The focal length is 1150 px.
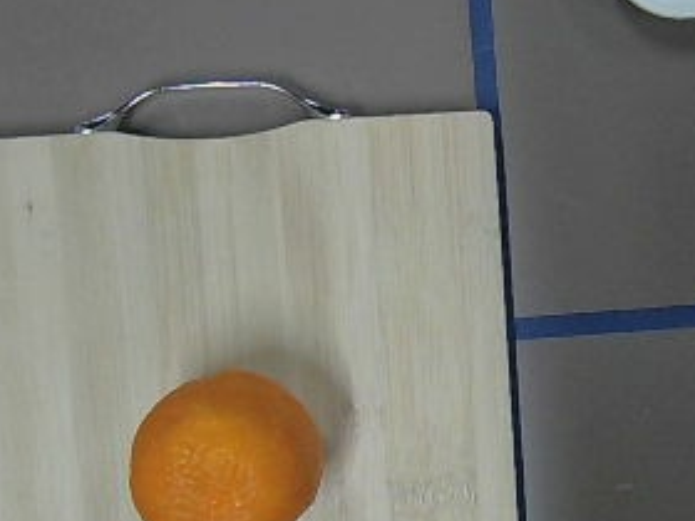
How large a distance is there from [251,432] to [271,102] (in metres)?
0.145

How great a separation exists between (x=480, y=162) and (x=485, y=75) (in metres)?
0.040

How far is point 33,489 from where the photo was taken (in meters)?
0.511

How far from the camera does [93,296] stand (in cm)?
50.4

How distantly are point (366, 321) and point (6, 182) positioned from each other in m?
0.160

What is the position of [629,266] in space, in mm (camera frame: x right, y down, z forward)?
(122, 2, 491)

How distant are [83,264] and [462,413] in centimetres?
17.2

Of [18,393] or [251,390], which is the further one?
[18,393]

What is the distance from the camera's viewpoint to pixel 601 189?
49.2 centimetres

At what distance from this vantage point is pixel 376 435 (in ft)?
1.618

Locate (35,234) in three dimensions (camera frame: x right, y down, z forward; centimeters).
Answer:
(-12.9, -1.0, 50.6)

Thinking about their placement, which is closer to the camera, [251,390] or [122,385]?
[251,390]

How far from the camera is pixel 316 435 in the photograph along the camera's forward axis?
0.479 meters

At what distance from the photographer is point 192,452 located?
1.478 ft

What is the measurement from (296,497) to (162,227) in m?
0.129

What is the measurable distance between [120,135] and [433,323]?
153 millimetres

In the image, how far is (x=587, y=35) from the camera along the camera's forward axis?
19.31 inches

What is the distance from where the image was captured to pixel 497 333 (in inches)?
19.14

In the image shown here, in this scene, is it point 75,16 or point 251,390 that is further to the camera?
point 75,16

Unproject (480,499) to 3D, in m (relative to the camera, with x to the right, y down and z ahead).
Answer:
(0.057, 0.104, 0.489)

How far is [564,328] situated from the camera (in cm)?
49.6
